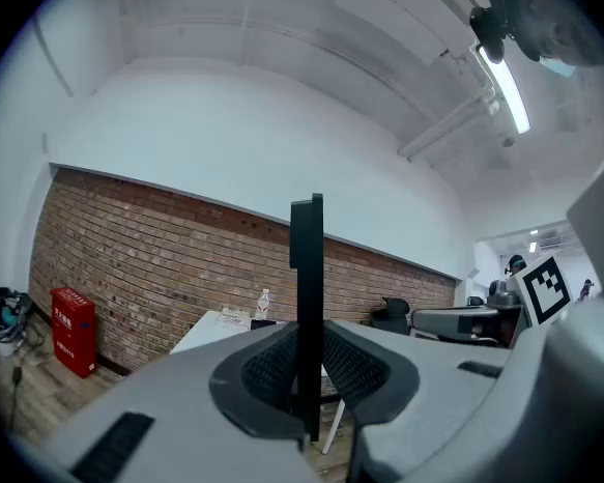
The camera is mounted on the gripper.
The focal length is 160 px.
In this image, the depth of the spot at column 400, row 315 is roughly 1.27 metres.
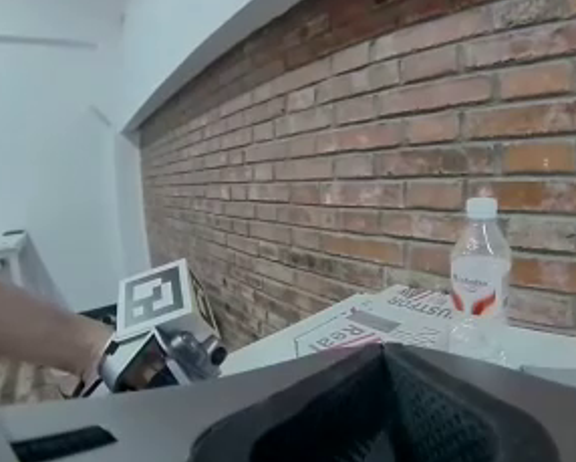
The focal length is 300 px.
In this image, the depth of the spot at column 385, row 226 is roughly 0.58 metres.
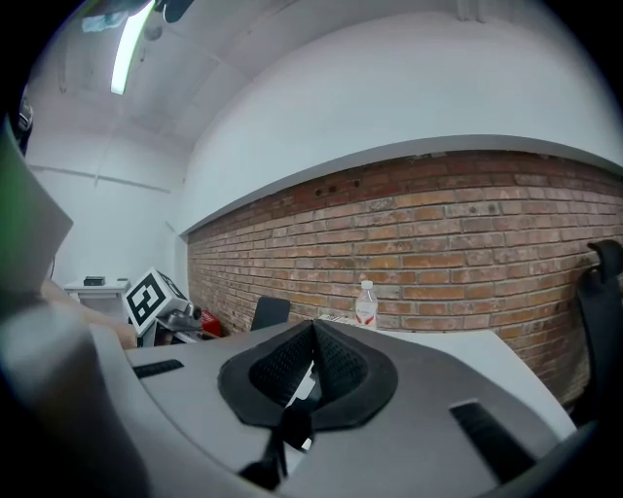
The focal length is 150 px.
In this image, the depth of the spot at column 434, row 192 is roughly 0.45 metres.
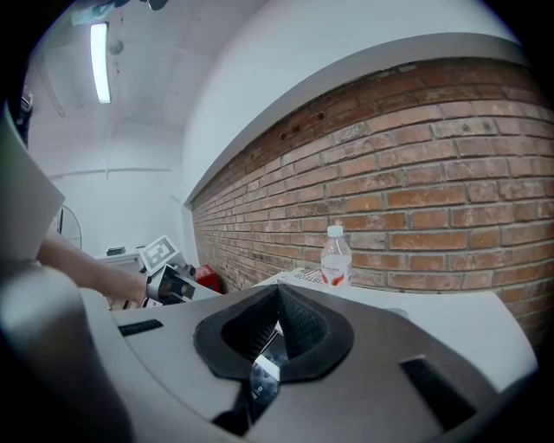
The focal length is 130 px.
In this image, the depth of the spot at column 238, row 163 is roughly 0.85 metres.
